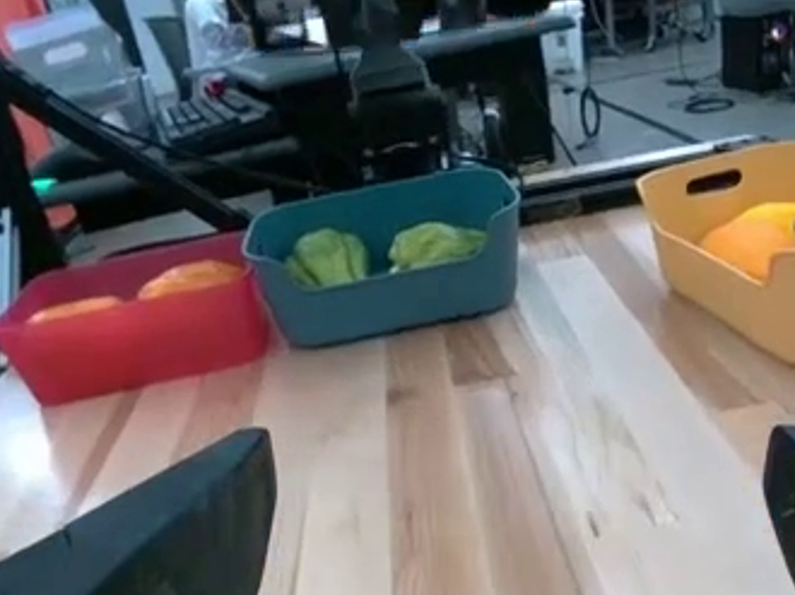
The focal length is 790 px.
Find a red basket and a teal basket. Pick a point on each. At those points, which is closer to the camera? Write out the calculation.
Red basket: at (152, 340), depth ≈ 55.7 cm
Teal basket: at (468, 196), depth ≈ 65.4 cm
Compare the depths: 55.7 < 65.4
Closer: red basket
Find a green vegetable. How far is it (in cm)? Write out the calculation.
Position in the image: (328, 263)
Edge pixels: (290, 258), (367, 258)
Span in the image = 367 - 290 = 77 px
Physical span ≈ 6.1 cm
Depth = focal length × physical span / span in the image = 790 × 6.1 / 77 = 62.6 cm
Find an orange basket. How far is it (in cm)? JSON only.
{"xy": [784, 311], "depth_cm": 43.1}
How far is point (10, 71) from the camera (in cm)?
66.5
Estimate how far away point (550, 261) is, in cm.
66.8
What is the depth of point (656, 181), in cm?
56.3
